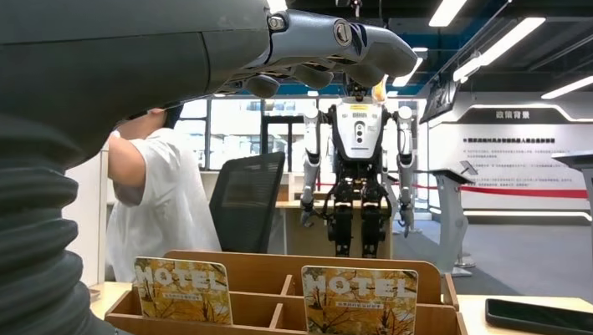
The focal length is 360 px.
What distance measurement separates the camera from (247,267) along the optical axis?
0.24 metres

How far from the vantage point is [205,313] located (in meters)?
0.20

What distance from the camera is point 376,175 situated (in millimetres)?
1836

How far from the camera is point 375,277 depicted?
0.16 metres

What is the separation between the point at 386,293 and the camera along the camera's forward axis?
0.16 meters

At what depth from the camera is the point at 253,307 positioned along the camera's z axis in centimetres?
21.1

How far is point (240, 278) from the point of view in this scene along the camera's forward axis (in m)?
0.24

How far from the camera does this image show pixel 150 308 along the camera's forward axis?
0.20 meters
